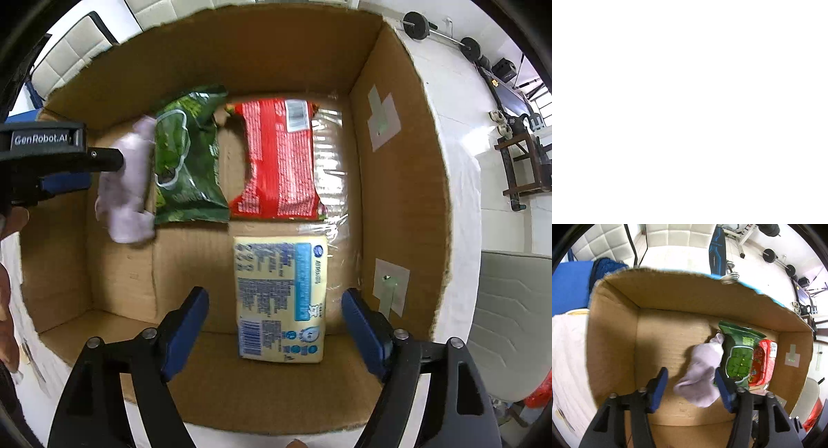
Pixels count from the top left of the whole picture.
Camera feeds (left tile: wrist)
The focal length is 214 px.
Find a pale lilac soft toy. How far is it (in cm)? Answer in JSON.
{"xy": [128, 182], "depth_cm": 13.7}
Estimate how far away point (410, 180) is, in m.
0.097
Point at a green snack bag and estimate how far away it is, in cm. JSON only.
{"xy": [186, 159], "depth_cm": 13.2}
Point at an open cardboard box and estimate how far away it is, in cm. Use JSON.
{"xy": [397, 179], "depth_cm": 11.0}
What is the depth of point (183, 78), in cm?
13.4
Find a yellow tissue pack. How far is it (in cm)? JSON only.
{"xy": [279, 300], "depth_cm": 12.7}
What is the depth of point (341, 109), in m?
0.166
